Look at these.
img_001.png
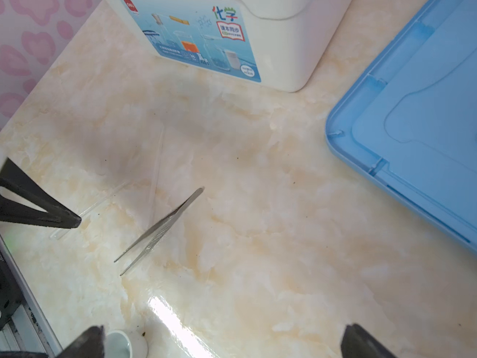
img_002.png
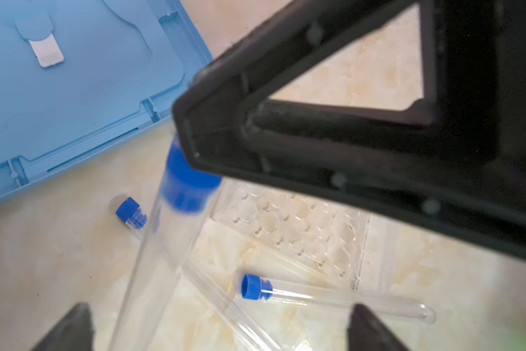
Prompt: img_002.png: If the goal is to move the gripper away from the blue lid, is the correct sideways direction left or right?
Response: right

